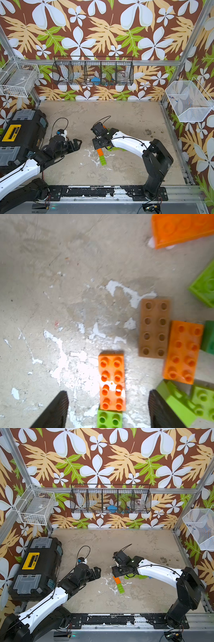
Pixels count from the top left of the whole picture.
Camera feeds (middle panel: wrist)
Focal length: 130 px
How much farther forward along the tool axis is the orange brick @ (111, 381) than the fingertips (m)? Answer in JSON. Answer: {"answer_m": 0.053}
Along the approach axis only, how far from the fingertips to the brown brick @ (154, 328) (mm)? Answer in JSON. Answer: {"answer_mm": 70}
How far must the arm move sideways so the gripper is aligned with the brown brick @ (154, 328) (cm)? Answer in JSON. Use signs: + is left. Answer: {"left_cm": -5.2}
